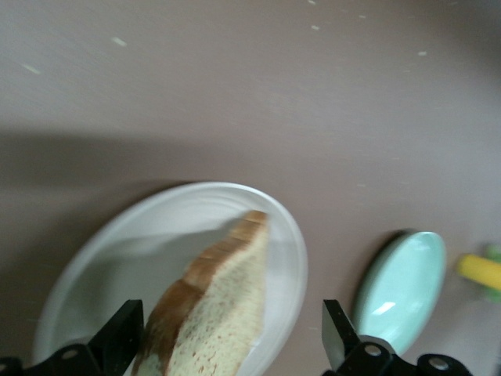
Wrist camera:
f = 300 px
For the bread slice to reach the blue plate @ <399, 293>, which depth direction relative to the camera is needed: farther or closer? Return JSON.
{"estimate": "farther"}

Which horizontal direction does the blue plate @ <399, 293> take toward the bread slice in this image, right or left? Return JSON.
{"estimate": "left"}

